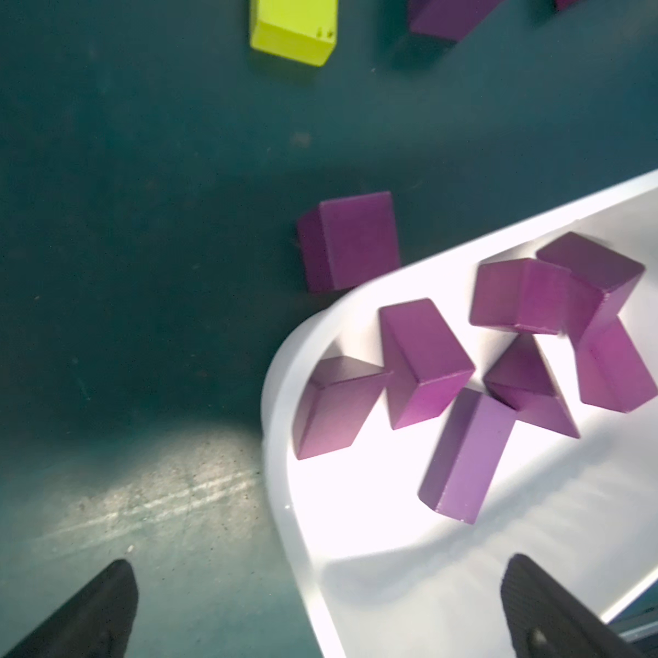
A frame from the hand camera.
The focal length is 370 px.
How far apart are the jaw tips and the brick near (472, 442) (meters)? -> 0.116 meters.
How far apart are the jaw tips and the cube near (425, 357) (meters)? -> 0.089 meters.
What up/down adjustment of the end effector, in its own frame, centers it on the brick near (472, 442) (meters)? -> 0.029 meters down.
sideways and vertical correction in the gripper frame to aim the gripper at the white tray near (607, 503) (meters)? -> 0.159 meters to the right, 0.070 meters down.
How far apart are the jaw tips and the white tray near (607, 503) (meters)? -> 0.193 meters.
